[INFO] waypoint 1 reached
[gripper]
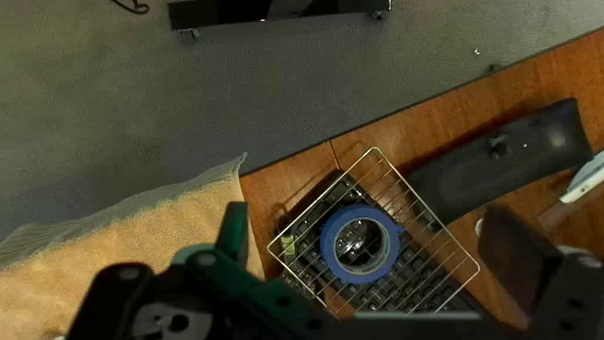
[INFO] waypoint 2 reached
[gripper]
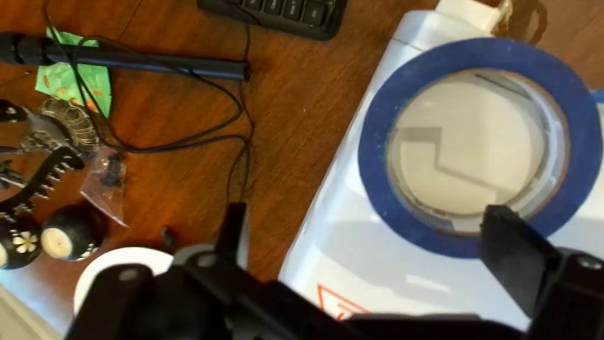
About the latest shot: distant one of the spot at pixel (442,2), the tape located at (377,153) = spot at pixel (442,2)
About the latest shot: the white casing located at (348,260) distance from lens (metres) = 0.28
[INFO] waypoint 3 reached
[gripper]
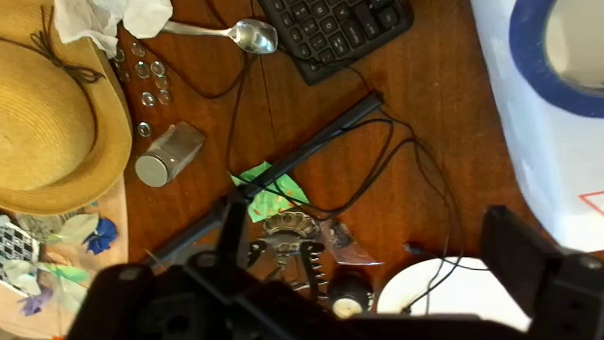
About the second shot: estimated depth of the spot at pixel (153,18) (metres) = 0.44
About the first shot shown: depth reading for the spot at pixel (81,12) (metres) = 1.27
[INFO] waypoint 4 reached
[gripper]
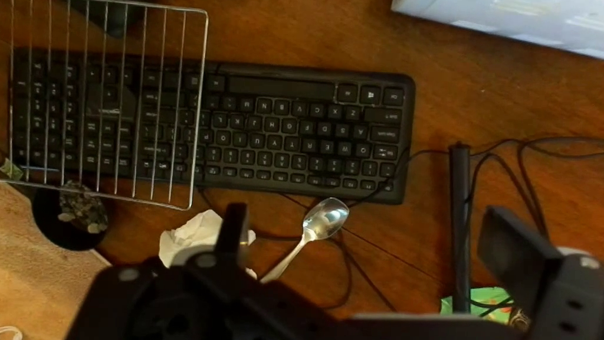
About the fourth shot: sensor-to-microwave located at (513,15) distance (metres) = 0.33
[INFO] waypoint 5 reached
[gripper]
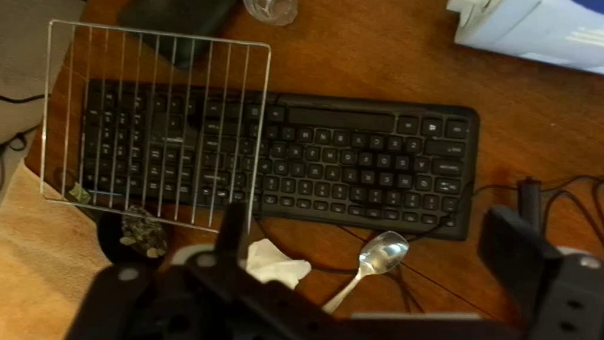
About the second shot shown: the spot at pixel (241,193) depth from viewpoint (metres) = 0.49
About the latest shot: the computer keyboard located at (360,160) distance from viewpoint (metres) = 0.46
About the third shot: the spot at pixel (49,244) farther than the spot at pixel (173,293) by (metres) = 0.62
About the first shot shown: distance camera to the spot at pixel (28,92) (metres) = 1.28
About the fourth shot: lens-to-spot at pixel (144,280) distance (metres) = 0.10
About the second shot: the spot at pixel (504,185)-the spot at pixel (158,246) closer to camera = spot at pixel (504,185)
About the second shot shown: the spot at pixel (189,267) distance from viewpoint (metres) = 0.11
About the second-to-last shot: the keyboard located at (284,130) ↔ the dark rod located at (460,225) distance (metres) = 0.20
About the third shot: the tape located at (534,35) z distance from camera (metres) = 0.26
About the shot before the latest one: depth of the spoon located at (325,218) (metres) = 0.46
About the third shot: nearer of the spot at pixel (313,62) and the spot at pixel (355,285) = spot at pixel (313,62)
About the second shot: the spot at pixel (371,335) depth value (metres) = 0.09
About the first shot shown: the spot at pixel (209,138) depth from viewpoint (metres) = 1.39
